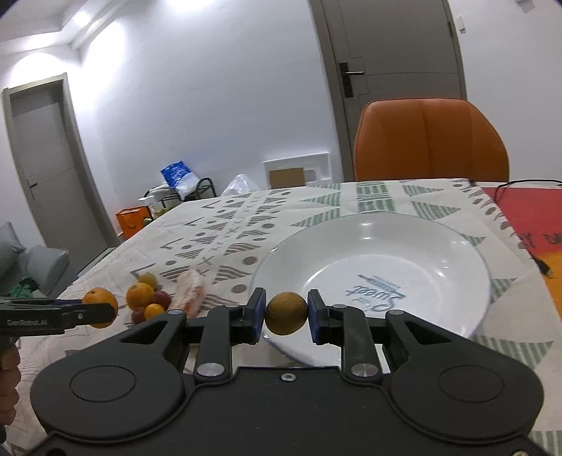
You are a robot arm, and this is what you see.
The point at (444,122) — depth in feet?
Approx. 2.0 feet.
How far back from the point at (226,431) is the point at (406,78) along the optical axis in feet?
Approx. 4.1 feet.
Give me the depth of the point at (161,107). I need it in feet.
Approx. 5.9 feet.
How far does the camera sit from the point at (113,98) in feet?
Approx. 6.0 feet.
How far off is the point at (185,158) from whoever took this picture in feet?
Approx. 6.4 feet.
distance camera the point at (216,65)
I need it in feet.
Approx. 5.0 feet.
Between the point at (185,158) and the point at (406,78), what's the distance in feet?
Approx. 5.7 feet.
